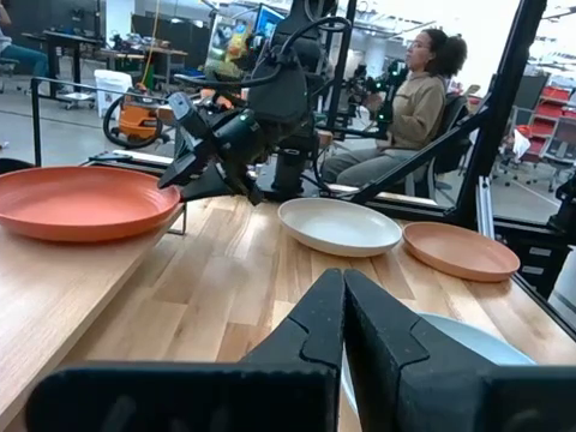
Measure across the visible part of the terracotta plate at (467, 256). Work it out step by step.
Physical span ≈ 17.9 cm
Opposite edges: (403, 233), (514, 270)
Span in pixels = √((514 - 403)² + (270 - 233)²) = 117 px
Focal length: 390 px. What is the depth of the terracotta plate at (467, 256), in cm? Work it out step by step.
Distance from the camera = focal length × physical span / span in pixels = 390 × 17.9 / 117 = 59.7 cm
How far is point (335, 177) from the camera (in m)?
2.072
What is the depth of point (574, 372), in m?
0.035
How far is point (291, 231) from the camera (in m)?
0.584
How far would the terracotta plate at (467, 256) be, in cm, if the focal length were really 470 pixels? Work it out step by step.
Distance from the camera = focal length × physical span / span in pixels = 470 × 17.9 / 117 = 71.9 cm
